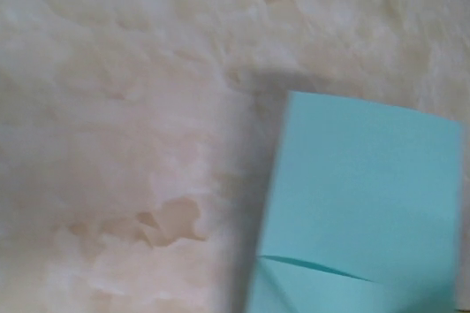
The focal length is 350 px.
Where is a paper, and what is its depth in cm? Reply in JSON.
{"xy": [359, 244], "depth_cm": 17.8}
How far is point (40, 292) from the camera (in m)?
0.164
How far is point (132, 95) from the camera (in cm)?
19.8
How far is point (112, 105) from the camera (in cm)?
19.2
